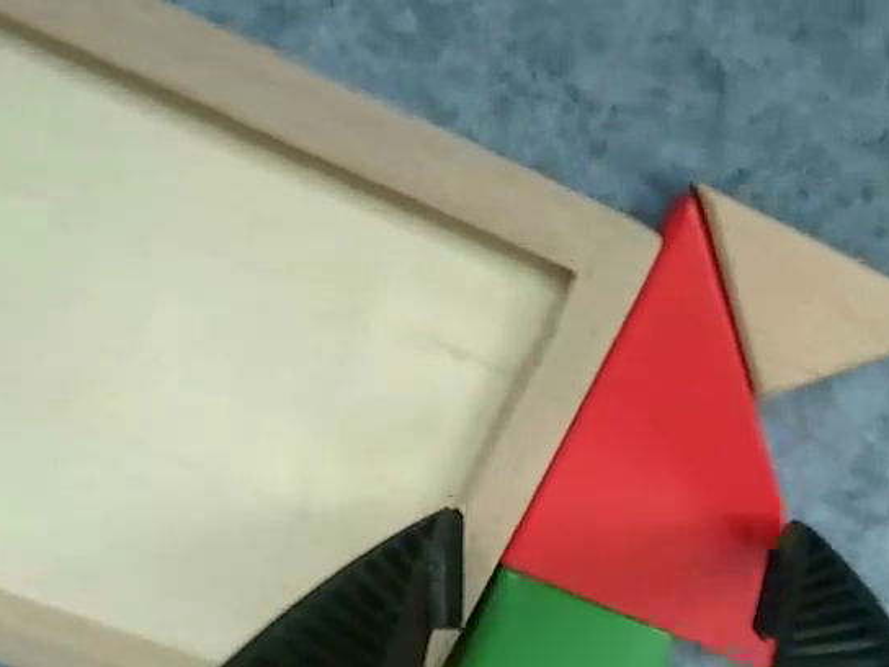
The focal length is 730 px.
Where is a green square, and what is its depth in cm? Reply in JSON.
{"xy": [549, 662], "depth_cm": 13.5}
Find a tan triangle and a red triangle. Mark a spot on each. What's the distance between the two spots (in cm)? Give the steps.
Tan triangle: pixel (803, 301), depth ≈ 11.5 cm
Red triangle: pixel (664, 450), depth ≈ 12.4 cm
Gap across the image ≈ 3.1 cm
Depth gap = 12.4 - 11.5 = 0.9 cm
Straight-line distance = √(gap across the image² + depth gap²) = √(3.1² + 0.9²) = 3.2 cm
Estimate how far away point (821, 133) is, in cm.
11.1
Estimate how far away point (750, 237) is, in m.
0.112
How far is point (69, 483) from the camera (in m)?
0.135
